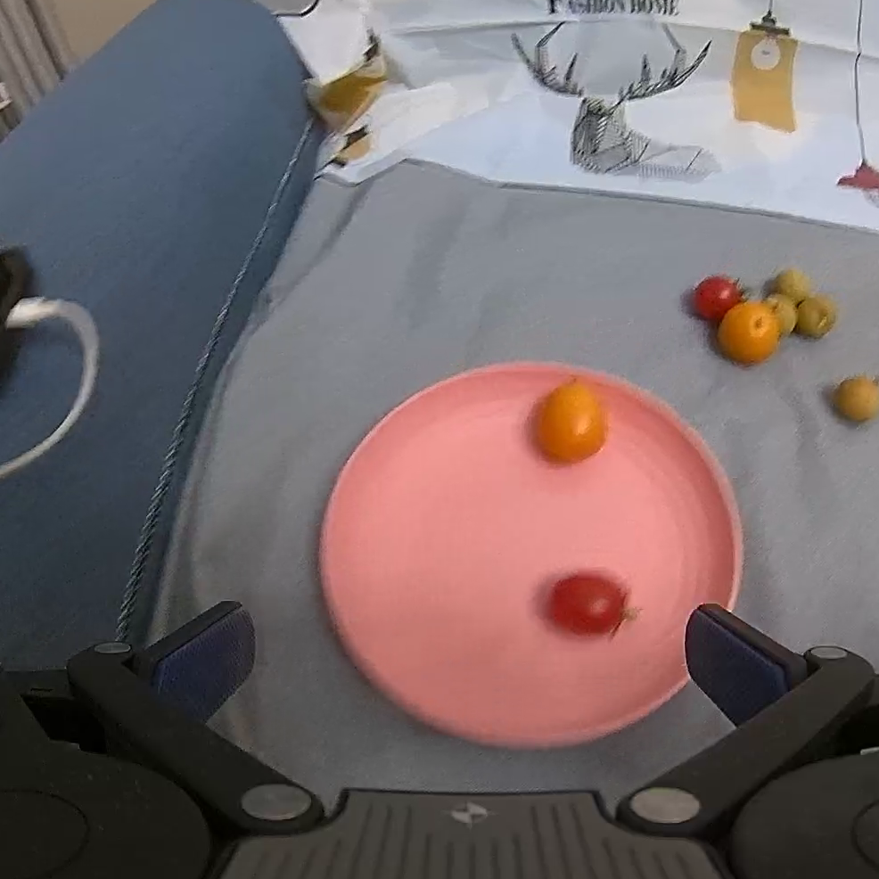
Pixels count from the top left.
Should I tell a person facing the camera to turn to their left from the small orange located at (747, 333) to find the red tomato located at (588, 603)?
no
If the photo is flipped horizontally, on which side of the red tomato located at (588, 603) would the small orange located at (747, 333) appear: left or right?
left
